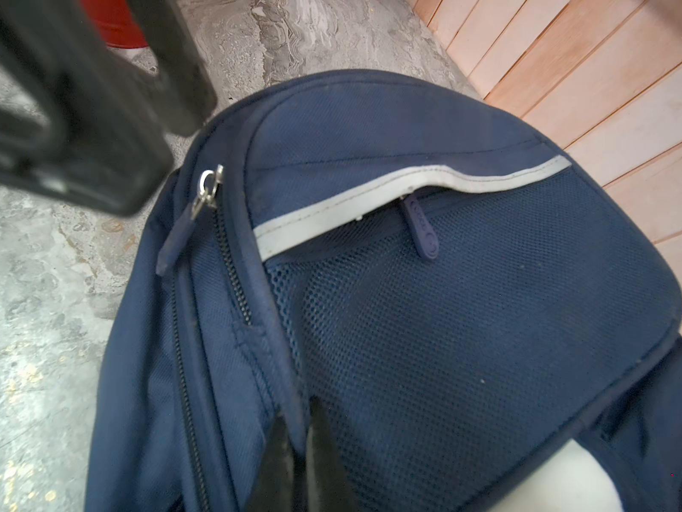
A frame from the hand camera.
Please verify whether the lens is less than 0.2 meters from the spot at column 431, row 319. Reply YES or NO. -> YES
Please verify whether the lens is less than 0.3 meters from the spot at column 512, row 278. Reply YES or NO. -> YES
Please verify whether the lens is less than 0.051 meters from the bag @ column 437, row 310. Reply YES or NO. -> NO
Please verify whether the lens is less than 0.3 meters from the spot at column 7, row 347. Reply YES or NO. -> YES
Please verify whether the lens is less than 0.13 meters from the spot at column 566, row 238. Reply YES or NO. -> NO
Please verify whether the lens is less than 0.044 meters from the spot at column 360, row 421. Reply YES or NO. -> NO
